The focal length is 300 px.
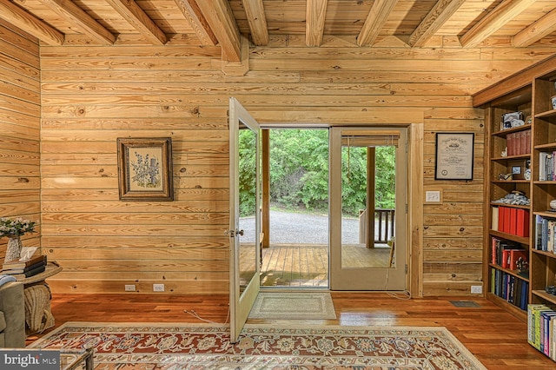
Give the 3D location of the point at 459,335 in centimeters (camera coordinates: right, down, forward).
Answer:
(158, 131, 264)

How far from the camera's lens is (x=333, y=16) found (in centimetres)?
309

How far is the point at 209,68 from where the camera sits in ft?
11.6

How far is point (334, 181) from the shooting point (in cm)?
358

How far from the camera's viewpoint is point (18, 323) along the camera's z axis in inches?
85.0

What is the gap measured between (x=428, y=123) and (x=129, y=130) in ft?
11.4

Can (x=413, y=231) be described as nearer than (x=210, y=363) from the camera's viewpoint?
No

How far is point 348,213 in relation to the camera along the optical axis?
3650 mm

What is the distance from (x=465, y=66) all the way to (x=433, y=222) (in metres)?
1.82

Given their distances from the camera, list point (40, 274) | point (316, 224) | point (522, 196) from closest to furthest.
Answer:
point (40, 274), point (522, 196), point (316, 224)

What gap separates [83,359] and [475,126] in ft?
13.4

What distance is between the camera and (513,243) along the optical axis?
3260 mm

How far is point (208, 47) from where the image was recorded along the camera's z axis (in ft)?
11.6

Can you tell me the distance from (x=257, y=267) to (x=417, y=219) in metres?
1.92

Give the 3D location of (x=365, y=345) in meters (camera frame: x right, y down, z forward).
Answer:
(0.71, 1.31, 2.48)

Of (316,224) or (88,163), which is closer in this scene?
(88,163)

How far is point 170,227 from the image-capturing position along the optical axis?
3.57m

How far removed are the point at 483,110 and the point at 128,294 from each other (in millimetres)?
4613

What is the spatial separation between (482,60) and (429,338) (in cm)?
304

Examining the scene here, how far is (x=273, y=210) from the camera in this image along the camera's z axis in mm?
9141

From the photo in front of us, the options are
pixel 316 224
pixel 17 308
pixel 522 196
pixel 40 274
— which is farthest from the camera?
pixel 316 224

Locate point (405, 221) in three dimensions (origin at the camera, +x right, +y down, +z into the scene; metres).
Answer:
(1.51, 0.43, 3.61)

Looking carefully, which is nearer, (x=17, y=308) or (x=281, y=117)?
(x=17, y=308)
